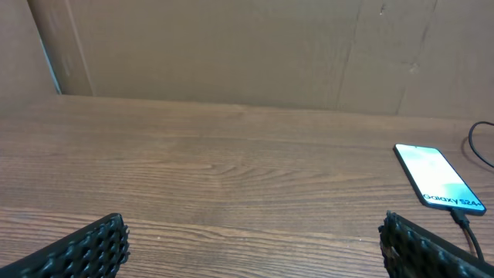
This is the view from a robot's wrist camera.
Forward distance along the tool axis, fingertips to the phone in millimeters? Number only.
213
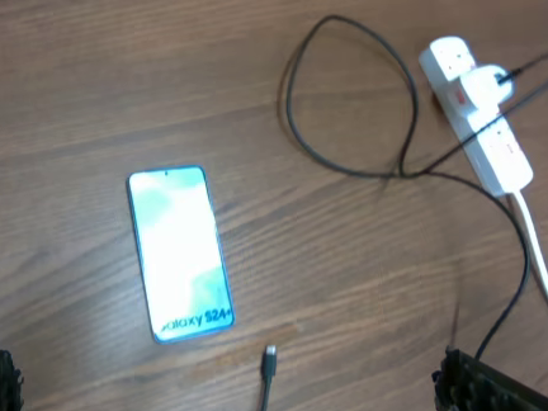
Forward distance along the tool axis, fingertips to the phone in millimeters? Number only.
246
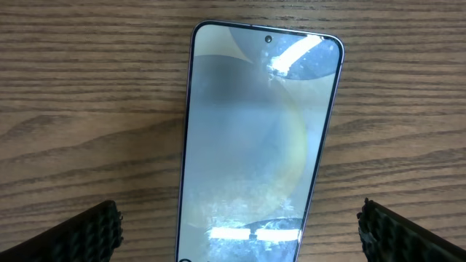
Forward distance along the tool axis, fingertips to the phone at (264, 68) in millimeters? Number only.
49
